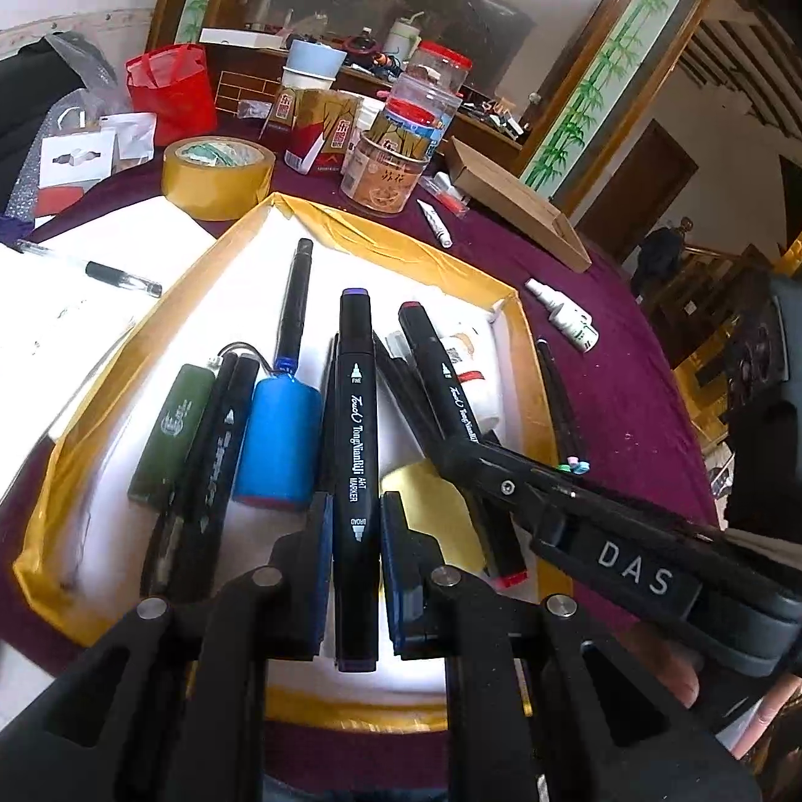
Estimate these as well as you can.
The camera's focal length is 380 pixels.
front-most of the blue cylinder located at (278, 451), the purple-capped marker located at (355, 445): purple-capped marker
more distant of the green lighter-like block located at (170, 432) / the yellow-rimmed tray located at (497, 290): yellow-rimmed tray
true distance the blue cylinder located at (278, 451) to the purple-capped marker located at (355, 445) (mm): 58
